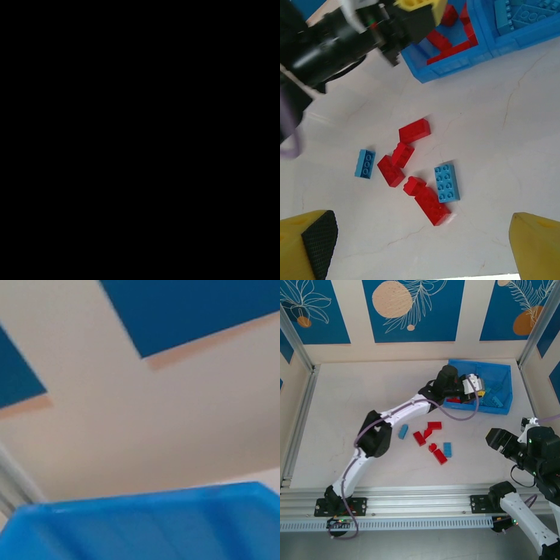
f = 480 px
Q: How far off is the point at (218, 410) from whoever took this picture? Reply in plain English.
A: The depth is 477 millimeters.
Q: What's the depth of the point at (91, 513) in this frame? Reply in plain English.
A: Roughly 339 millimeters from the viewpoint.
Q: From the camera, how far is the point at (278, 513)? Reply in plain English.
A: 271 millimeters, roughly.
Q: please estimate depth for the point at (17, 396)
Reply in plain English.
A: About 520 millimeters.
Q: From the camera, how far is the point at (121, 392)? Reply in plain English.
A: It's about 490 millimeters away.
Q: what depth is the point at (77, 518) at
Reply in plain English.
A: Looks like 348 millimeters.
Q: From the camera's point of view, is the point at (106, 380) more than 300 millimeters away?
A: Yep.
